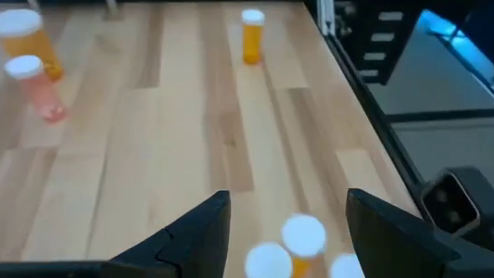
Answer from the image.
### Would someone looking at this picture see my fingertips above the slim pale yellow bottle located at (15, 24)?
No

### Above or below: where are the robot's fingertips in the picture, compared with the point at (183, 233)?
Above

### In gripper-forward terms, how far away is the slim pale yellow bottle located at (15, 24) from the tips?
Roughly 22 centimetres

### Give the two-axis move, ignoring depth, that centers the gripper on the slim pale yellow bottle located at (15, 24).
25 centimetres left, then 7 centimetres up

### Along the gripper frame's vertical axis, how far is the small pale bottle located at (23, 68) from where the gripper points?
4 centimetres up

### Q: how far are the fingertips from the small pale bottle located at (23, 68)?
Roughly 28 centimetres

